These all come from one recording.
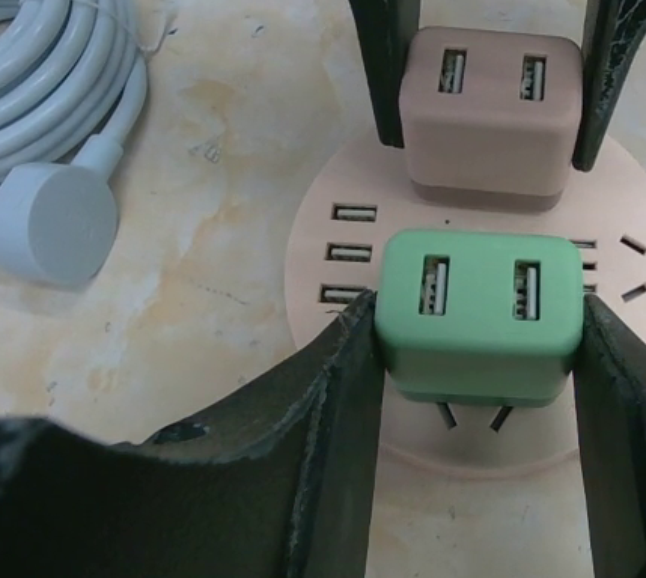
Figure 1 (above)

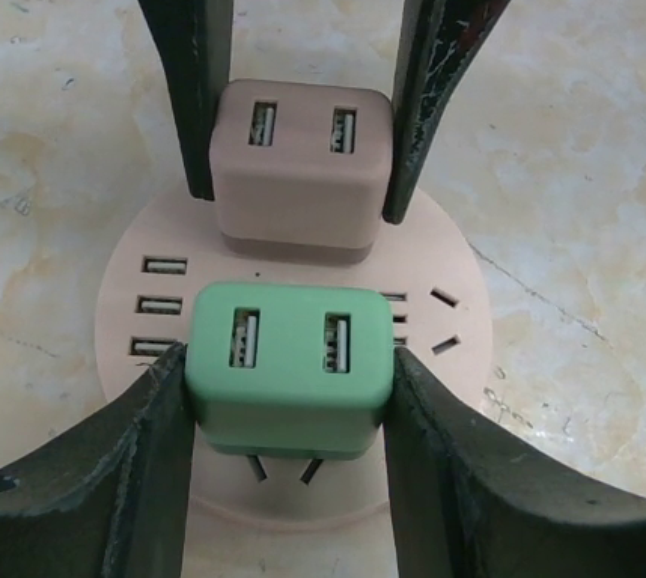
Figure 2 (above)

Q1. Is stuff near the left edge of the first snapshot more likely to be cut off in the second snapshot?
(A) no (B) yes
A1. (B)

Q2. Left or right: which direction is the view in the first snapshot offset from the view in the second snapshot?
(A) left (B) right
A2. (A)

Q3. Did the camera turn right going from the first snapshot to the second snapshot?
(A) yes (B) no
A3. (A)

